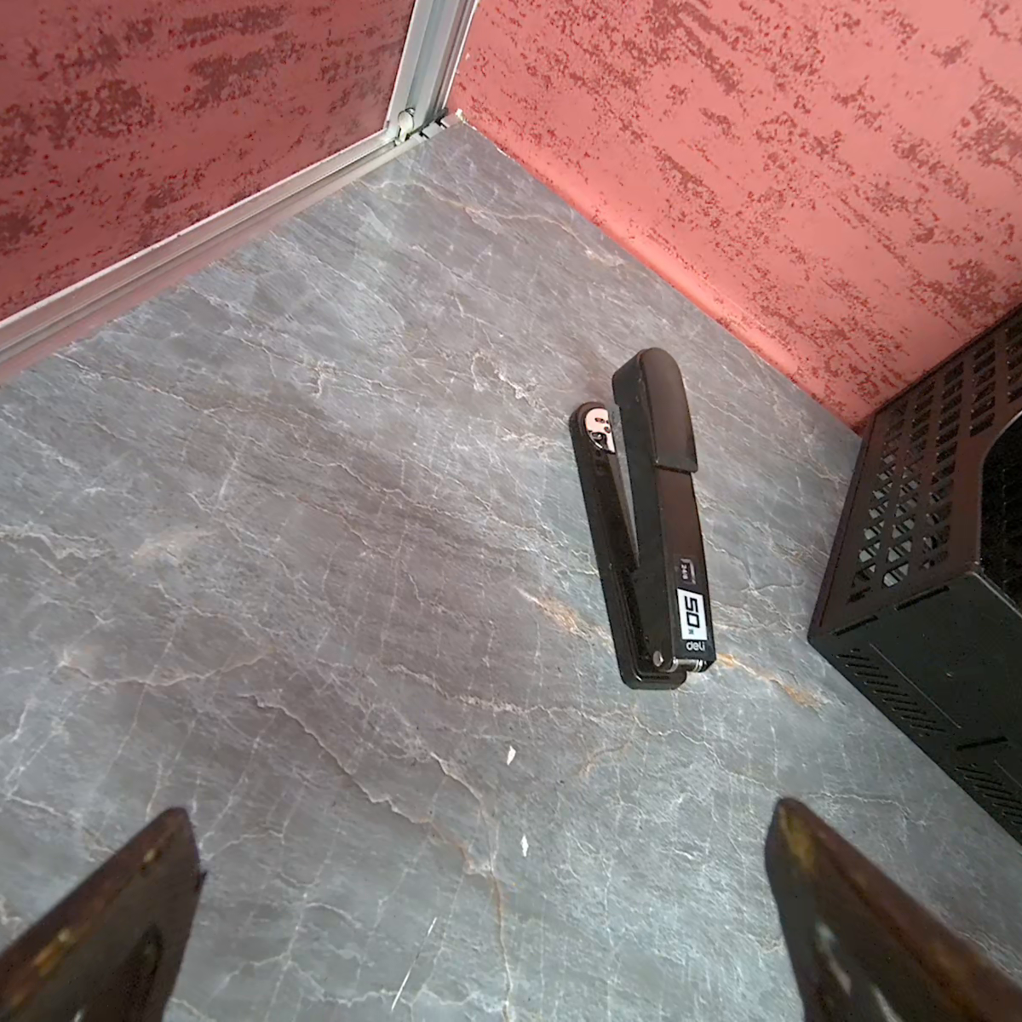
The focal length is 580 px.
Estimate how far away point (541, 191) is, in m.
0.439
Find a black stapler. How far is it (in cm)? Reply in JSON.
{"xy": [649, 559], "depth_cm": 25.7}
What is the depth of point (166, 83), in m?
0.278
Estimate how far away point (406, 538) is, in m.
0.251
